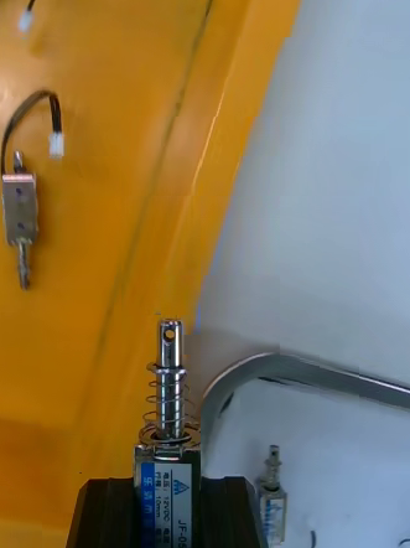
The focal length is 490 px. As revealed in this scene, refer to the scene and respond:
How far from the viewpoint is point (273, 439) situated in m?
0.274

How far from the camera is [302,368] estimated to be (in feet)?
0.777

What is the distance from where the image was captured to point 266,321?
0.262 meters

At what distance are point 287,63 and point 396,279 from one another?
13.0 centimetres

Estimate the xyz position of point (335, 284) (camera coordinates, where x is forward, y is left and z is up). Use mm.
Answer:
(268, -70, -6)

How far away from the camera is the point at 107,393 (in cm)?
21.5

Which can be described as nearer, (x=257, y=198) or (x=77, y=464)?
(x=77, y=464)

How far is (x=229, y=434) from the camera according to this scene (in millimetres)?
266

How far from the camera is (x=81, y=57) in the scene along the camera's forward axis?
0.704ft

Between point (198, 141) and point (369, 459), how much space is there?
21.7 cm

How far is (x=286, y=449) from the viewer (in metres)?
0.277

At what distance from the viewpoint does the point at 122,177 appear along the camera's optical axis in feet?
0.750

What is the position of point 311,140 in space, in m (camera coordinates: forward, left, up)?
(0.250, -0.054, 0.068)

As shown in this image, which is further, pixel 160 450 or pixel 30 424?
pixel 30 424

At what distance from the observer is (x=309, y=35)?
24.0 centimetres

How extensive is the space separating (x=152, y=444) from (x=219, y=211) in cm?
9.8

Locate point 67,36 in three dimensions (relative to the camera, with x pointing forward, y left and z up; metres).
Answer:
(0.211, 0.062, 0.107)

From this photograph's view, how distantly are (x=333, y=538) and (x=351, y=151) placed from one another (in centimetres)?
22.4

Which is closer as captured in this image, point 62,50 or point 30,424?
point 62,50

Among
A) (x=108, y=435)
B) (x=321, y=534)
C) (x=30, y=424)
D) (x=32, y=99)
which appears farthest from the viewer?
(x=321, y=534)

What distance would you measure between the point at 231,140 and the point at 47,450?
0.165 meters

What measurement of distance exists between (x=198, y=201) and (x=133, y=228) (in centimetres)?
6.9

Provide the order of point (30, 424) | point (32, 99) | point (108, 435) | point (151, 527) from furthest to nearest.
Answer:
1. point (30, 424)
2. point (32, 99)
3. point (108, 435)
4. point (151, 527)
